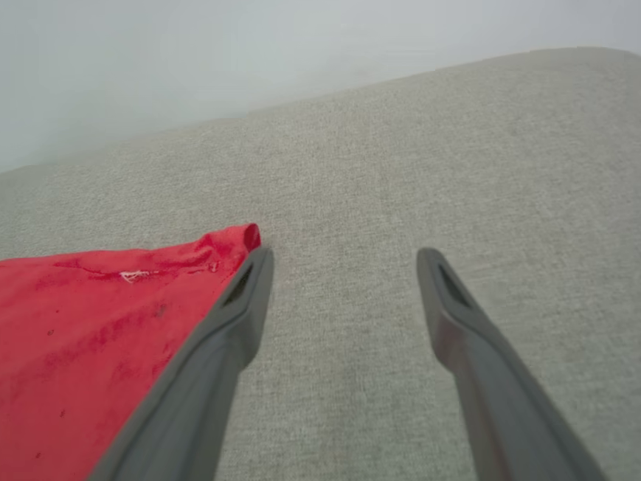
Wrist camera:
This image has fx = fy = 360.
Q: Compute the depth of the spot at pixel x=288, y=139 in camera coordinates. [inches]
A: 11.5 in or so.
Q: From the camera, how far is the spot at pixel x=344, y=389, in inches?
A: I'd say 5.8 in.
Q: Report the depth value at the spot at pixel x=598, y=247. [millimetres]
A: The depth is 164 mm.
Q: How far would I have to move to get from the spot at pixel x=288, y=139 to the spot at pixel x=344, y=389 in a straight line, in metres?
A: ~0.207 m
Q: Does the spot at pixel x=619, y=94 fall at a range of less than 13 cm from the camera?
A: no
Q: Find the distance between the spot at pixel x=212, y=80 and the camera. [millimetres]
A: Roughly 505 mm from the viewpoint.
